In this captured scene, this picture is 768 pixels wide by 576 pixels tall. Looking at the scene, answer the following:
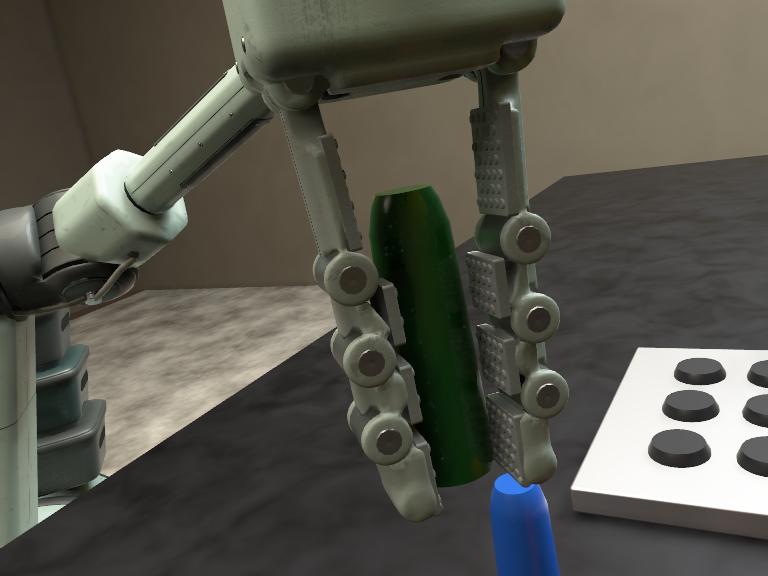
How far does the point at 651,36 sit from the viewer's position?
3.284 m

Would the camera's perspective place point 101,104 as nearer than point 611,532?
No

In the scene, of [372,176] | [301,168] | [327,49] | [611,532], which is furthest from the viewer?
[372,176]

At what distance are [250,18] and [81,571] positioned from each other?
43.9 centimetres

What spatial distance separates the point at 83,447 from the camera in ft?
3.069

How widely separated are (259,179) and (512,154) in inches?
184.66

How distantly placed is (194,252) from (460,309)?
5288 millimetres

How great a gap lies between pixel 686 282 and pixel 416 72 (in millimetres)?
732

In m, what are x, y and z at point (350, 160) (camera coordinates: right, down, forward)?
(-0.212, -0.807, 4.330)

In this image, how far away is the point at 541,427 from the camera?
8.19 inches

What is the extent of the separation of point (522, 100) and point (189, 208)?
2691mm

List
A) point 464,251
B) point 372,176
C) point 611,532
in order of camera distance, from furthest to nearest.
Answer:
point 372,176 > point 464,251 > point 611,532

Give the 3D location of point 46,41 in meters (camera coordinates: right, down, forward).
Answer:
(-2.577, -1.882, 5.224)

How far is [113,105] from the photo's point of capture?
17.094ft

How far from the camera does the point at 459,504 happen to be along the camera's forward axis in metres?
0.463

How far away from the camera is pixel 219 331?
4.114m

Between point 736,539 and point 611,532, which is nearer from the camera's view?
point 736,539

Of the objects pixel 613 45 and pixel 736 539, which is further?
pixel 613 45

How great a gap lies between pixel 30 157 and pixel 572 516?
5.530m

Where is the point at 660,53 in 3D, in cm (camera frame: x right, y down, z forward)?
(132.9, -112.7, 328.8)

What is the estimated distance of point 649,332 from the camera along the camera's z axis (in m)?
0.688

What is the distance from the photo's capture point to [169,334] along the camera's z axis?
425.4 cm

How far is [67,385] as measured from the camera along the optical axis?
0.915 meters
